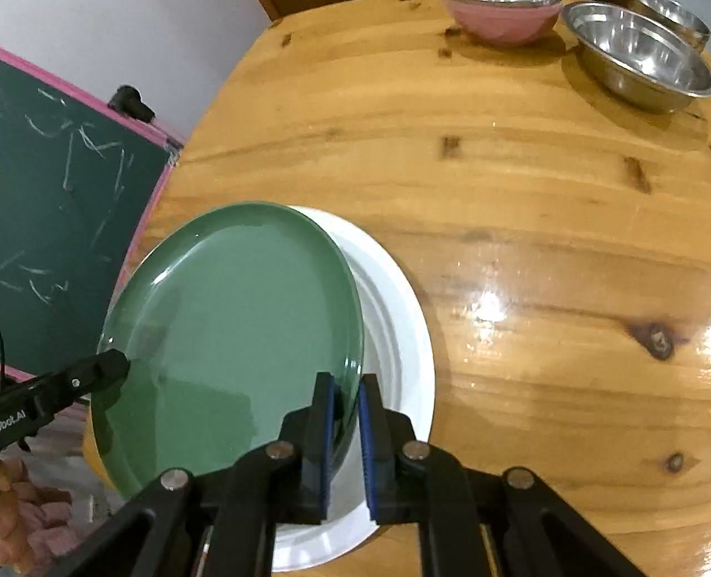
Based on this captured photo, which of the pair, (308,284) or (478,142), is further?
(478,142)

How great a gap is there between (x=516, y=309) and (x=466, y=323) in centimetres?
2.9

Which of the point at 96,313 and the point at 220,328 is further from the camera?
the point at 96,313

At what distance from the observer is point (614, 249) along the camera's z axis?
157mm

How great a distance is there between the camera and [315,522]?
6.2cm

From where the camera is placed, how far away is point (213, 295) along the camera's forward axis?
0.172 metres

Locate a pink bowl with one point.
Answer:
(501,4)

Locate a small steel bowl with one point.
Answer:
(669,15)

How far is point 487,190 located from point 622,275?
0.099m

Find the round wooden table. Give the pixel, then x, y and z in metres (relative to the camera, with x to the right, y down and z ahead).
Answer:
(538, 200), at (0.112, -0.054, 0.183)

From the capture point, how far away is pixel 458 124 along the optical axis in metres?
0.222

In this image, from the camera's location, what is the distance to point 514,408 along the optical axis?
14.9 cm

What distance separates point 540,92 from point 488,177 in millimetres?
108

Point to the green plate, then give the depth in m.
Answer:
(230, 333), 0.162 m

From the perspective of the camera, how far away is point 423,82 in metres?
0.251

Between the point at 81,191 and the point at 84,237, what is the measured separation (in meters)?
0.083

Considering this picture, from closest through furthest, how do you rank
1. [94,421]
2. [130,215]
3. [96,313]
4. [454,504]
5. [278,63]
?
[454,504] → [94,421] → [278,63] → [96,313] → [130,215]

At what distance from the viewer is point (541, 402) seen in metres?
0.145

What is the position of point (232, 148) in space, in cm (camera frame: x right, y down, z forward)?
(-11.8, -13.6, 29.7)

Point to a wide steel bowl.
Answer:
[639, 55]

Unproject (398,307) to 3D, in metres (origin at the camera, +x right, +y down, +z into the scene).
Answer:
(0.021, 0.009, 0.167)

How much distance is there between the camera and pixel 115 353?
0.558 ft

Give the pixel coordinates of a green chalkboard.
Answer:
(8, 221)
